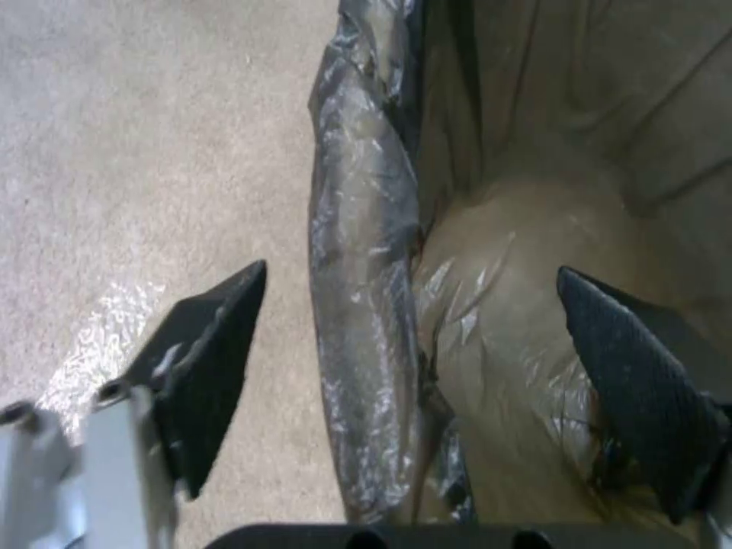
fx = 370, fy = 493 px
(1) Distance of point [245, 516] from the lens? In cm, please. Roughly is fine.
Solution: 26 centimeters
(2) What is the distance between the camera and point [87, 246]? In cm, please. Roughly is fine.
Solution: 31 centimeters
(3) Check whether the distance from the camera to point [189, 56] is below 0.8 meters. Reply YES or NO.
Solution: YES
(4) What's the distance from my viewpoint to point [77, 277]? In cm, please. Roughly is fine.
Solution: 30 centimeters
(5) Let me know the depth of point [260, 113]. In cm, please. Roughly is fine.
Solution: 36 centimeters
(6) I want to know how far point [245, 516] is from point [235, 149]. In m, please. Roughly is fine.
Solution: 0.23 meters
